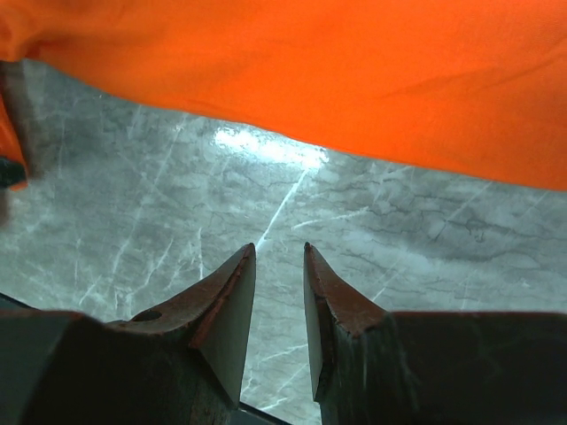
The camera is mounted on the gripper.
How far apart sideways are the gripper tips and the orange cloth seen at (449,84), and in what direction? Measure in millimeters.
75 mm to the right, approximately.
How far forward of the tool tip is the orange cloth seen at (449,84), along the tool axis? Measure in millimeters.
59 mm forward.
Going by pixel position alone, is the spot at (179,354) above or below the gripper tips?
The spot at (179,354) appears below the gripper tips in the camera image.
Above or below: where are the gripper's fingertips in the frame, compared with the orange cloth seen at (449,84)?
In the frame, the gripper's fingertips are below the orange cloth seen at (449,84).
